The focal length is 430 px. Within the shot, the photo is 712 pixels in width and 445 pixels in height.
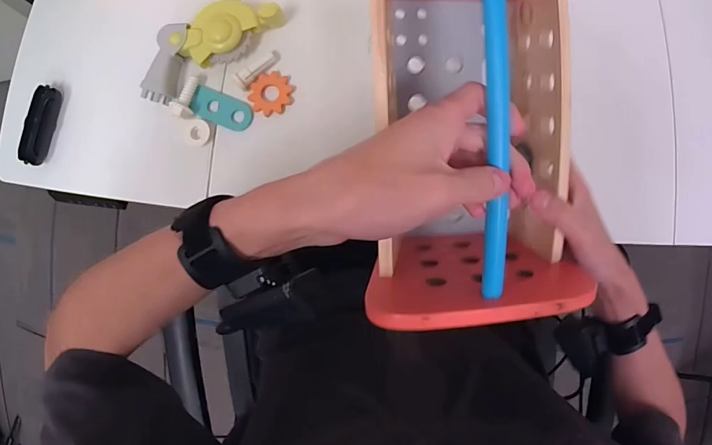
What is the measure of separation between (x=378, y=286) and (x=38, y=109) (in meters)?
0.55

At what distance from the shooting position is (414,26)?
0.36m

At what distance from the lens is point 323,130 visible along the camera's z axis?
0.49 m

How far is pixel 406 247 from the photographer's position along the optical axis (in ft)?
1.27

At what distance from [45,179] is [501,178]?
601 mm

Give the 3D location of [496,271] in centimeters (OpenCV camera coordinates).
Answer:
(9.6, 3.5, 28.4)

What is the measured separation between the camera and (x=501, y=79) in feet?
0.80

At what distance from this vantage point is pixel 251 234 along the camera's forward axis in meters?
0.23

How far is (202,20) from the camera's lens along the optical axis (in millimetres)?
453

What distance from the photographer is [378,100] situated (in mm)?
295

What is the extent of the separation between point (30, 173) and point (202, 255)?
0.49m

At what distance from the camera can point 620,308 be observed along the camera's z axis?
340 mm

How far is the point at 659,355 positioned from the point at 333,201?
1.188ft

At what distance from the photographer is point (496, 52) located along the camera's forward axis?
0.24m

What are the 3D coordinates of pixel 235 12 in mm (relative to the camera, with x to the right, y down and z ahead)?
(-145, -243, 449)

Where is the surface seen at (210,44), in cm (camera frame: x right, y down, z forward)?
(-17.5, -20.7, 45.9)
